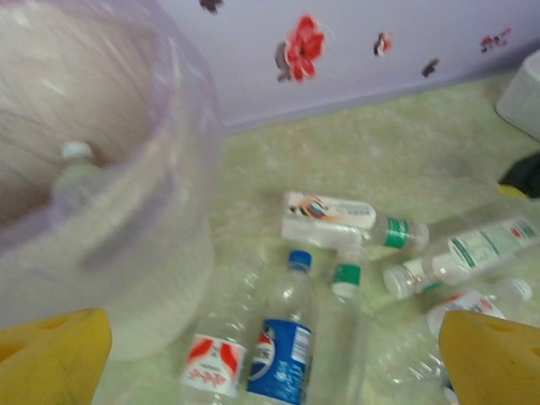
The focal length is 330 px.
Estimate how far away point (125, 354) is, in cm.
36.7
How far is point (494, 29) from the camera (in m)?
0.64
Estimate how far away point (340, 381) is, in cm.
38.3
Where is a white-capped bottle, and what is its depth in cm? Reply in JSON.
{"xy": [464, 256], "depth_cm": 39.9}
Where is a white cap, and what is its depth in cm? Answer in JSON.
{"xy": [73, 149], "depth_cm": 36.4}
